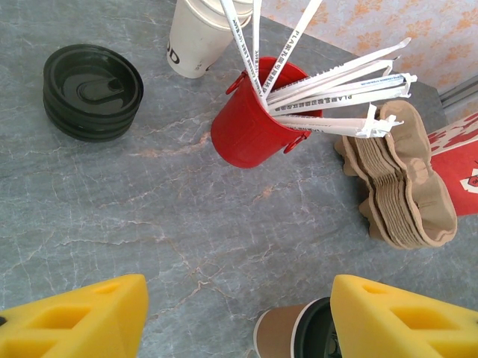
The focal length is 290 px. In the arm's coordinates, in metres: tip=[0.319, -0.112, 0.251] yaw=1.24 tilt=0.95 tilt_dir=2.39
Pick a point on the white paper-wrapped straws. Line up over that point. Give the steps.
White paper-wrapped straws: pixel (329, 83)
Going straight down, the gripper lands at: (125, 295)
Gap right in the image ~ 0.168 m
Gap up in the image ~ 0.218 m
Image right, in the arm's axes = (cos(yaw), sin(yaw)) = (cos(1.24), sin(1.24)) = (0.325, 0.946)
Image up, in the arm's axes = (-sin(yaw), cos(yaw)) = (-0.946, 0.325)
Move = gap right * image right + gap up * image up = 0.168 * (0.325, 0.946) + 0.218 * (-0.946, 0.325) = (-0.152, 0.230) m
Goal = tip + move = (0.319, -0.112) + (-0.152, 0.230) = (0.167, 0.118) m
Length of the move = sqrt((-0.152)**2 + 0.230**2) = 0.276 m
Lined up before the move (within 0.02 m)? 0.276 >= 0.02, so no
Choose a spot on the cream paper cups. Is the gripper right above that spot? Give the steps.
Cream paper cups: pixel (196, 33)
Going straight down, the gripper lands at: (125, 295)
Gap right in the image ~ 0.029 m
Gap up in the image ~ 0.279 m
Image right, in the arm's axes = (cos(yaw), sin(yaw)) = (cos(1.24), sin(1.24)) = (0.325, 0.946)
Image up, in the arm's axes = (-sin(yaw), cos(yaw)) = (-0.946, 0.325)
Move = gap right * image right + gap up * image up = 0.029 * (0.325, 0.946) + 0.279 * (-0.946, 0.325) = (-0.255, 0.118) m
Goal = tip + move = (0.319, -0.112) + (-0.255, 0.118) = (0.064, 0.006) m
Length of the move = sqrt((-0.255)**2 + 0.118**2) = 0.281 m
Lined up (within 0.02 m)? 0.281 >= 0.02, so no
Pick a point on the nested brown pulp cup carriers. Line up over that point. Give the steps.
Nested brown pulp cup carriers: pixel (403, 179)
Going straight down, the gripper lands at: (125, 295)
Gap right in the image ~ 0.335 m
Gap up in the image ~ 0.149 m
Image right, in the arm's axes = (cos(yaw), sin(yaw)) = (cos(1.24), sin(1.24)) = (0.325, 0.946)
Image up, in the arm's axes = (-sin(yaw), cos(yaw)) = (-0.946, 0.325)
Move = gap right * image right + gap up * image up = 0.335 * (0.325, 0.946) + 0.149 * (-0.946, 0.325) = (-0.032, 0.365) m
Goal = tip + move = (0.319, -0.112) + (-0.032, 0.365) = (0.287, 0.253) m
Length of the move = sqrt((-0.032)**2 + 0.365**2) = 0.366 m
Lined up before the move (within 0.02 m)? 0.366 >= 0.02, so no
